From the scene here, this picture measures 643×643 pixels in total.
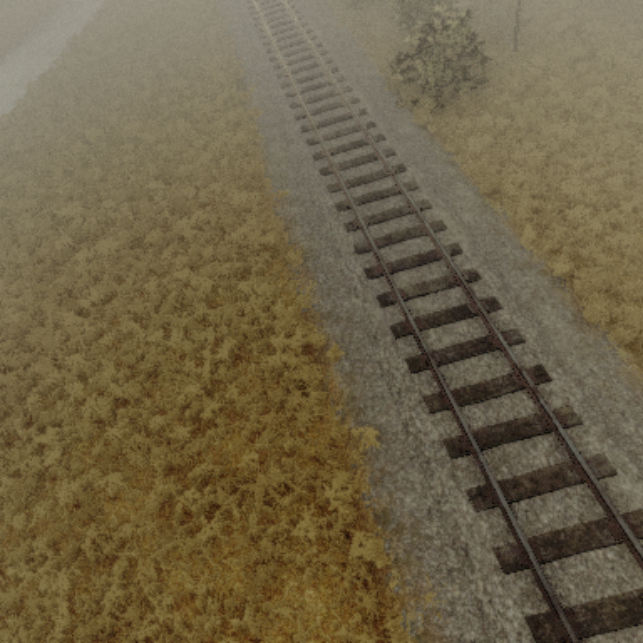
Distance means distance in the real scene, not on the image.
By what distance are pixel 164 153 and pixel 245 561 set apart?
53.1 ft

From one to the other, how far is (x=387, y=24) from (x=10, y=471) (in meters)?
24.6

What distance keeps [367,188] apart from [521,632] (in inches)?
451

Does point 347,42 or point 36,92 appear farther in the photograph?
point 36,92

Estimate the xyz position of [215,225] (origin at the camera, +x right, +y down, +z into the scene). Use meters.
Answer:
(-3.50, -3.18, 16.94)

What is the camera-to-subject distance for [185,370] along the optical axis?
13681 mm

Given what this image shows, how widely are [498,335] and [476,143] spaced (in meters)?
7.74

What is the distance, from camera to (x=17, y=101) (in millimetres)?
26482

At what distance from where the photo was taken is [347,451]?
11.8m

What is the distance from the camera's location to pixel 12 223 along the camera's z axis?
63.9ft

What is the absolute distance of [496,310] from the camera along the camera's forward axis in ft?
42.3

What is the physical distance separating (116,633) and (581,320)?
37.5 ft

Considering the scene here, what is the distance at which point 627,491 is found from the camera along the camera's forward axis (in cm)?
1021

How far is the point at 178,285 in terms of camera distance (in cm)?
1549

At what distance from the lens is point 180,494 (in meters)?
11.9

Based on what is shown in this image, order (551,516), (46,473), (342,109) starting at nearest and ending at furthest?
(551,516)
(46,473)
(342,109)

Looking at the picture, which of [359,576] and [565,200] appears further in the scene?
[565,200]

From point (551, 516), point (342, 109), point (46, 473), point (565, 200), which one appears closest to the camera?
point (551, 516)

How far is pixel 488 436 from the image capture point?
11045 millimetres

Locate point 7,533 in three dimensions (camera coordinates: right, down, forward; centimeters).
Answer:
(-707, 471, 1184)

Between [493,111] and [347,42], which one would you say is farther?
[347,42]

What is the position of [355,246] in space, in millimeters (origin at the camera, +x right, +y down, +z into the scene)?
(881, -2111, 14824)

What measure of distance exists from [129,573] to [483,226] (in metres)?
11.8
